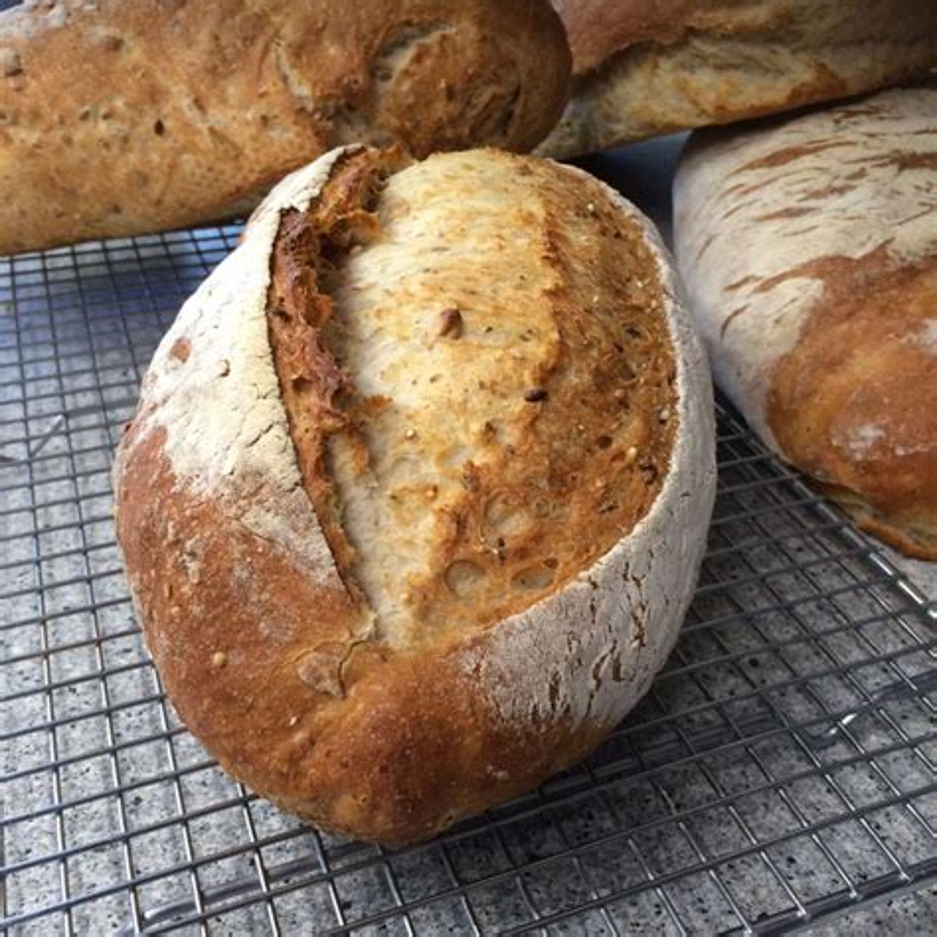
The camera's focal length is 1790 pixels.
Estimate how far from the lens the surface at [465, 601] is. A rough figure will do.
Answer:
About 52 cm
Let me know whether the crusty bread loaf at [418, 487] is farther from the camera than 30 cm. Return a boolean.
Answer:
True
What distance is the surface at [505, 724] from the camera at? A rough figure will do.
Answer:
About 52 cm
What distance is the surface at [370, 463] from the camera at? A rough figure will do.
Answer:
About 55 cm
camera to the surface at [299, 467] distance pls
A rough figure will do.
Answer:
About 53 cm
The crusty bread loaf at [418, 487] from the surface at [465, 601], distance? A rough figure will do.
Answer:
About 4 cm
